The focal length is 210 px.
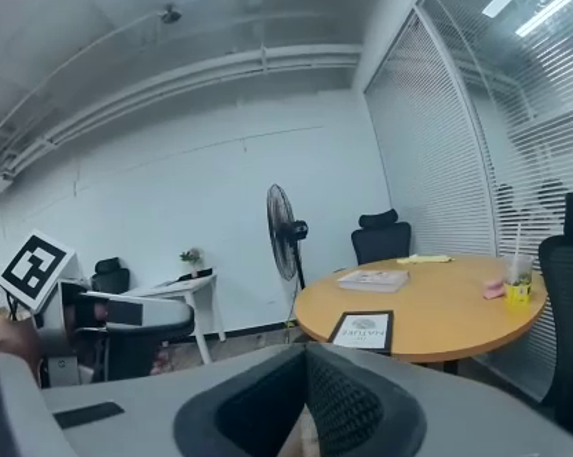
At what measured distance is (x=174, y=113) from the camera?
2284mm

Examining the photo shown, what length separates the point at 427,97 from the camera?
42.72 inches

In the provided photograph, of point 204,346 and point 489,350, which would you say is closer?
point 489,350

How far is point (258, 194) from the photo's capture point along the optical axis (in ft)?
7.169

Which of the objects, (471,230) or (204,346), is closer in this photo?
(471,230)

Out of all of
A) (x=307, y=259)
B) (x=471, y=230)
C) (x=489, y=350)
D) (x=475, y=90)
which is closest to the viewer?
(x=489, y=350)

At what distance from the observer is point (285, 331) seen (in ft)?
6.818

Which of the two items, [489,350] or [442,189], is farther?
[442,189]

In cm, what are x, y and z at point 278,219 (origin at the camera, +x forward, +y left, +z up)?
(168.5, 6.2, 7.3)

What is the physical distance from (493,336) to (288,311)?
6.607ft

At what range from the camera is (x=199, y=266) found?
7.093ft

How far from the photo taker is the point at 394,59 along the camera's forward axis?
4.268 feet

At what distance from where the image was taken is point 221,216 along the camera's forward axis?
2193 mm

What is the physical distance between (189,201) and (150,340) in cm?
229.3

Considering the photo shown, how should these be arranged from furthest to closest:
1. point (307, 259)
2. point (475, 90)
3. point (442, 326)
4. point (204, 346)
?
point (307, 259) → point (204, 346) → point (475, 90) → point (442, 326)

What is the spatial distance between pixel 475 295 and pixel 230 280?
2093 mm

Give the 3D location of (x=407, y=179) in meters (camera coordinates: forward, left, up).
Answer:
(1.545, -0.991, 0.419)

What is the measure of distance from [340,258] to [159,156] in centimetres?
238.5

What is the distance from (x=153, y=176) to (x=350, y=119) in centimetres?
236.2

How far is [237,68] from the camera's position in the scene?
5.995 ft

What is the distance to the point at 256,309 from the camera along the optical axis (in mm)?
2152

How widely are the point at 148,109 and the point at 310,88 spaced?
2.085m

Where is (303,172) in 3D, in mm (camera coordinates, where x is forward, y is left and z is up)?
(2167, -176, 591)
